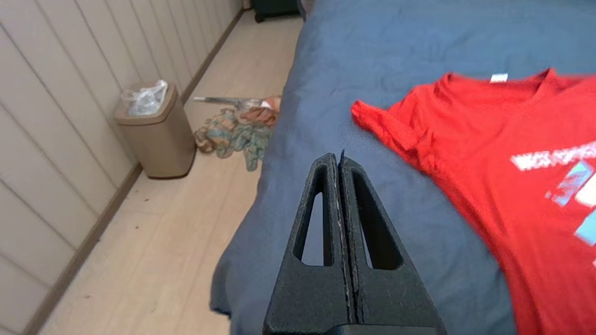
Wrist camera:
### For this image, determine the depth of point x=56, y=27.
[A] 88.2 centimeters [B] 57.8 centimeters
A

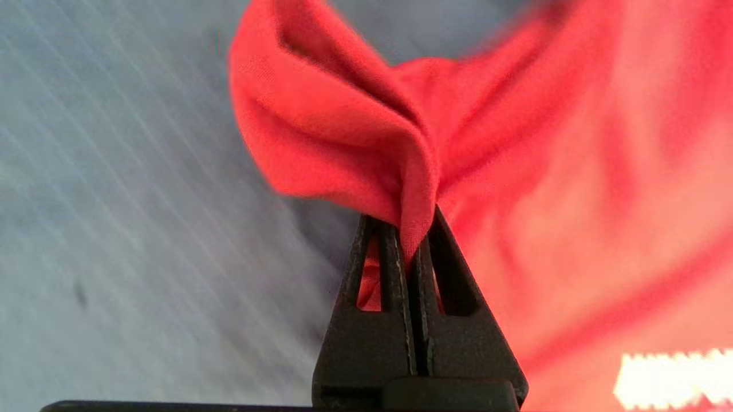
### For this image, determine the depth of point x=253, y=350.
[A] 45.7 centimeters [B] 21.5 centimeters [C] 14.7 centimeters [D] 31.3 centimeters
C

